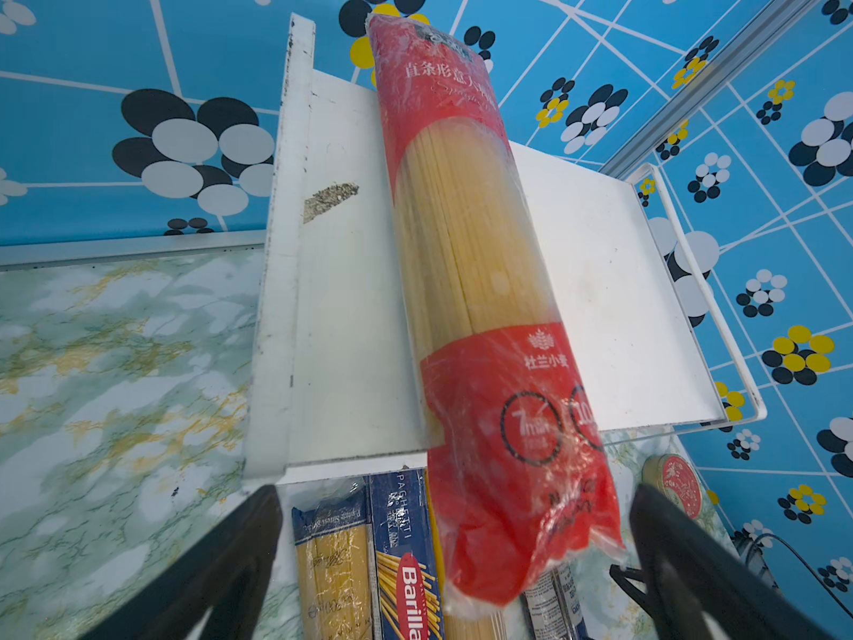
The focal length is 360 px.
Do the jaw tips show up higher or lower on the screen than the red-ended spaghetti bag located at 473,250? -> Lower.
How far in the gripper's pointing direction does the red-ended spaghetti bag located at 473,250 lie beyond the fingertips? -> Approx. 80 millimeters.
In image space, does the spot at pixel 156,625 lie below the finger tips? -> Yes.
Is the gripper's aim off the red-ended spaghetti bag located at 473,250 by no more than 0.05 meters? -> Yes.
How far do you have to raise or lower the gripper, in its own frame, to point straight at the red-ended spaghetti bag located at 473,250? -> Up by 37 millimeters.
